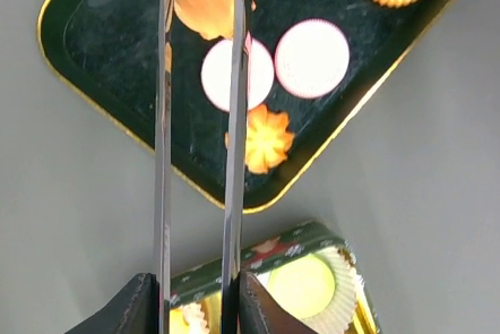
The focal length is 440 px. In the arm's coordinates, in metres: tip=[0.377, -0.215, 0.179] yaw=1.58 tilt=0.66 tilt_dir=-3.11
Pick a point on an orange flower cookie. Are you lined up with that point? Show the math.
Orange flower cookie: at (269, 138)
Going straight down, the gripper lands at: (201, 207)
Gap right in the image ≈ 0.043 m
Gap up in the image ≈ 0.047 m
Image right, in the arm's axes = (cos(yaw), sin(yaw)) = (cos(1.58), sin(1.58)) = (-0.009, 1.000)
Image up, in the arm's axes = (-sin(yaw), cos(yaw)) = (-1.000, -0.009)
Move = gap right × image right + gap up × image up = 0.043 × (-0.009, 1.000) + 0.047 × (-1.000, -0.009) = (-0.047, 0.043) m
Goal = tip + move = (0.377, -0.215) + (-0.047, 0.043) = (0.330, -0.172) m
Length of the move = √((-0.047)² + 0.043²) = 0.064 m
Lined up (within 0.02 m)? 0.064 ≥ 0.02, so no
